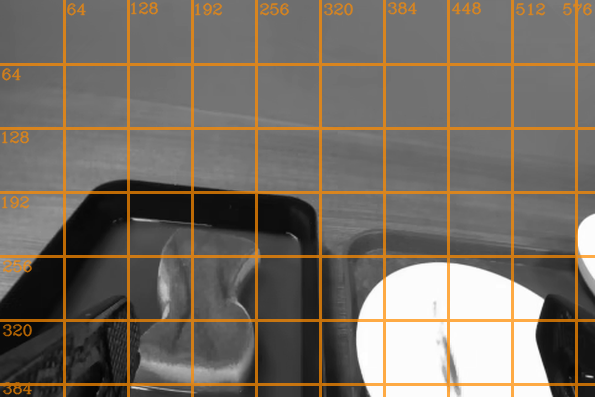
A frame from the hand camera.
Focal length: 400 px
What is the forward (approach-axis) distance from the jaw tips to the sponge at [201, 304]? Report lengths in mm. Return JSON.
{"estimate_mm": 125}
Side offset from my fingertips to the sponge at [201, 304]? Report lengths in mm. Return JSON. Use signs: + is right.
{"right_mm": -88}
